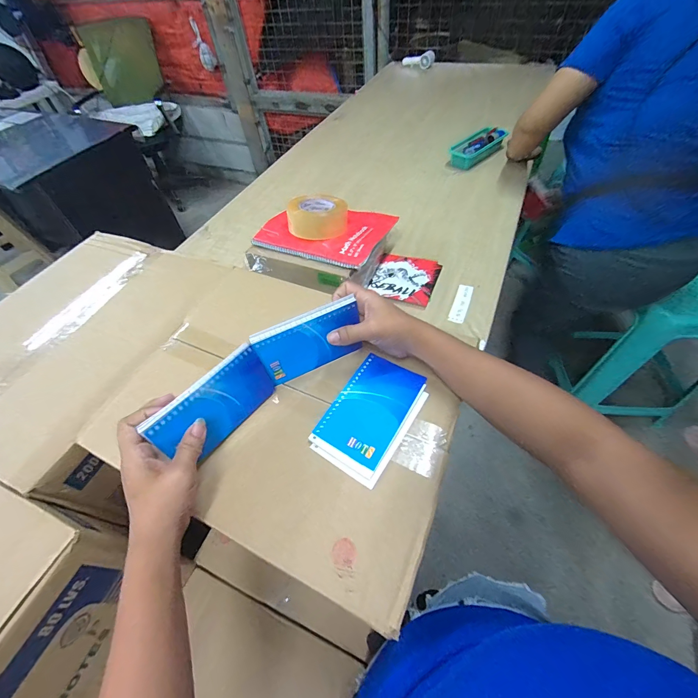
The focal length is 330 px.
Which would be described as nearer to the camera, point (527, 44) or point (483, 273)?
point (483, 273)

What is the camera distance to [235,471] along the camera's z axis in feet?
1.196

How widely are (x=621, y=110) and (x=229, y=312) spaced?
97.9cm

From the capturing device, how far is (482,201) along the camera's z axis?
97.5 centimetres

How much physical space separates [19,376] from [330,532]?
0.490 m

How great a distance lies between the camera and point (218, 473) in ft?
1.189

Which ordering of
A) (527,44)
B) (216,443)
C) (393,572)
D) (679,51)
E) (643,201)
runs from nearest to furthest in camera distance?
(393,572)
(216,443)
(679,51)
(643,201)
(527,44)

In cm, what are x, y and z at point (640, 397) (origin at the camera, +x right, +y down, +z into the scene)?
(115.4, 19.3, 134.9)

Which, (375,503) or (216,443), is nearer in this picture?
(375,503)

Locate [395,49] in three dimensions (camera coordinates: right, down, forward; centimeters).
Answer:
(27.5, -177.4, 198.6)

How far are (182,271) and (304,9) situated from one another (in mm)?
2263

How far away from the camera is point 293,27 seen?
6.617ft

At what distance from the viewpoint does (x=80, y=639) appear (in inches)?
14.72

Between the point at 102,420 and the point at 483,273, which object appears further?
the point at 483,273

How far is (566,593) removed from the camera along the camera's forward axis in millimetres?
1075

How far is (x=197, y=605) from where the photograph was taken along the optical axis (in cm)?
53.5

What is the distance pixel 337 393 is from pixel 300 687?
1.433 ft

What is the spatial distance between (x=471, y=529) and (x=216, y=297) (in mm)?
1181

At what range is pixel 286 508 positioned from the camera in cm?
34.3

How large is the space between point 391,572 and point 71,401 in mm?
453

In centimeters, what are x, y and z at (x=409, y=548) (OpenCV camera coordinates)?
(5.6, 18.6, 31.4)

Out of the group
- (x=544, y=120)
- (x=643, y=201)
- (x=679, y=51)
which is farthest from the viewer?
(x=544, y=120)

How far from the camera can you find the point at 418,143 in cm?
122.1
